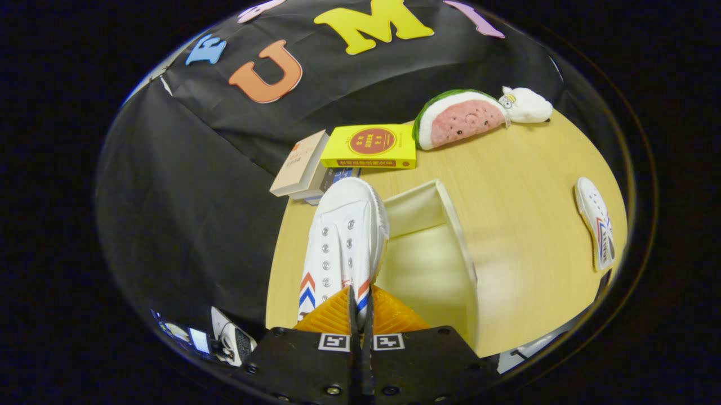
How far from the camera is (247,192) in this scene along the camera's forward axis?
0.79 m

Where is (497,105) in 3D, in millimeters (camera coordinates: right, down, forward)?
(375, -331, 327)

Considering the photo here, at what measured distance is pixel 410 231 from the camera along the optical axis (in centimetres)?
33.8

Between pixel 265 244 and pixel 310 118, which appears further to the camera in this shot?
pixel 265 244

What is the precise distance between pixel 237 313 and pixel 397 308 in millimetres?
1044

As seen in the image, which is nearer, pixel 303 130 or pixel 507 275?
pixel 507 275

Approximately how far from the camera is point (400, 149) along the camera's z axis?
45.5cm

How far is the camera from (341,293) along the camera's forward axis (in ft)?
0.41

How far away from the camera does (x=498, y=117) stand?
347 millimetres

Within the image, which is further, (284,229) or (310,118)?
(310,118)

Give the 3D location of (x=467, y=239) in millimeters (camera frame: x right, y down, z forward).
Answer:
(193, 73, 303)

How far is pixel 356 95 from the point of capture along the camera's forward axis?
22.85 inches

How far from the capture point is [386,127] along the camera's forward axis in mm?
516

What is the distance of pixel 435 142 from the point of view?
435mm

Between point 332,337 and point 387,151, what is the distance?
468mm

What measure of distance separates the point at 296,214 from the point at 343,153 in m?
0.29

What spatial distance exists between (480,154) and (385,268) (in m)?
0.40
